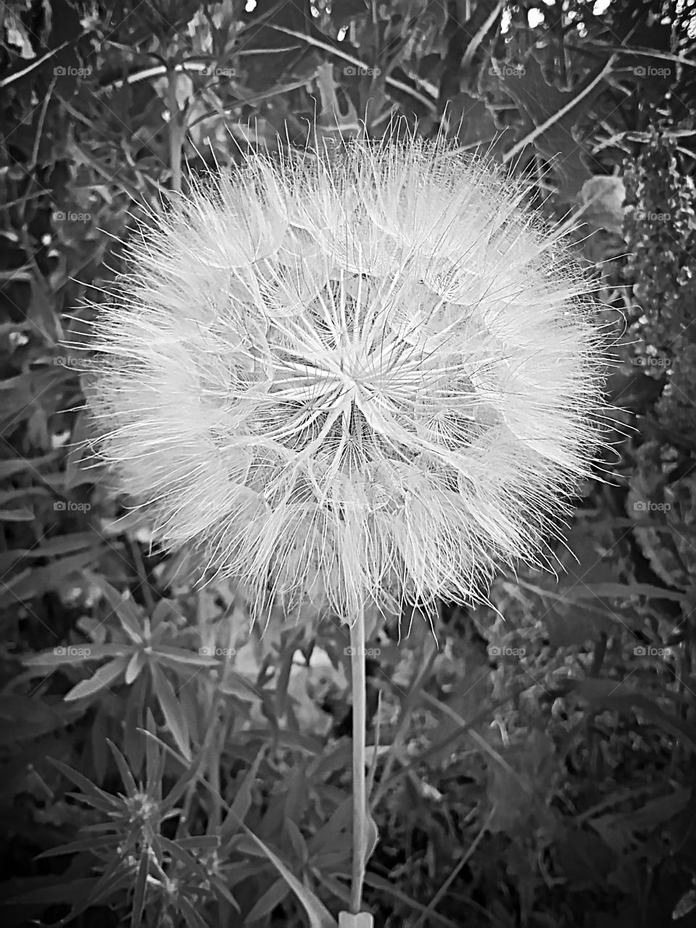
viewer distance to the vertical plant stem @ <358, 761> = 15.8 centimeters.
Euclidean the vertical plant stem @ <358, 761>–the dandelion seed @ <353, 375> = 6.6 centimeters.
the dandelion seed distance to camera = 13.9 centimeters.
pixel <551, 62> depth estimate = 16.3 centimeters.
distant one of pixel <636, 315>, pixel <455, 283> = Pixel <636, 315>.
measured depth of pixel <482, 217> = 14.7 centimeters.
